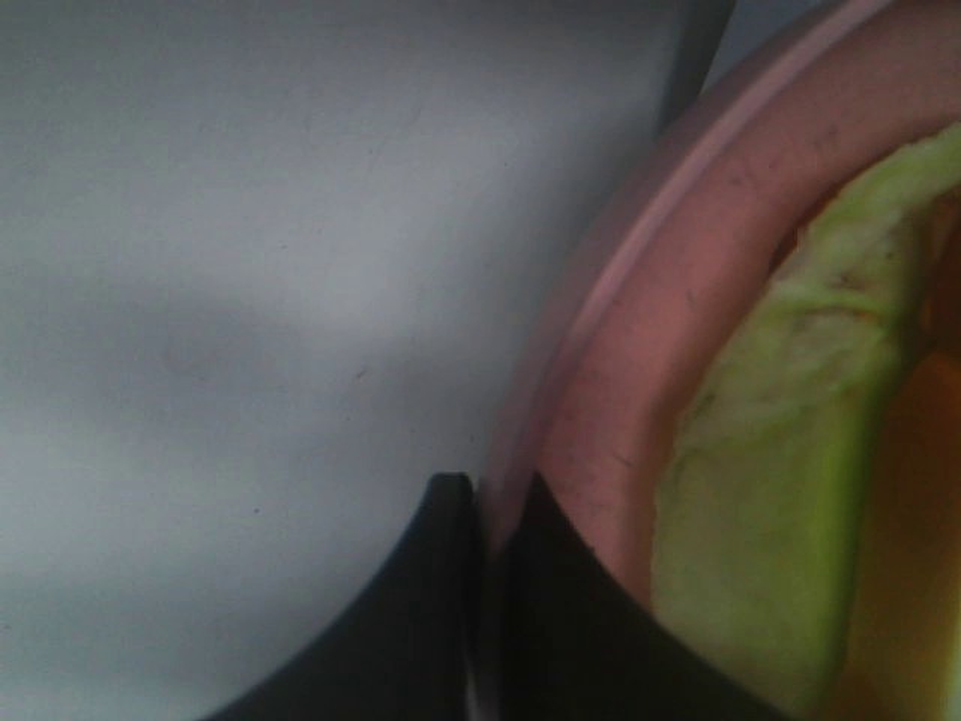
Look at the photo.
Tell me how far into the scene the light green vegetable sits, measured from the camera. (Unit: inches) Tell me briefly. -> Estimated at 5.2 inches.
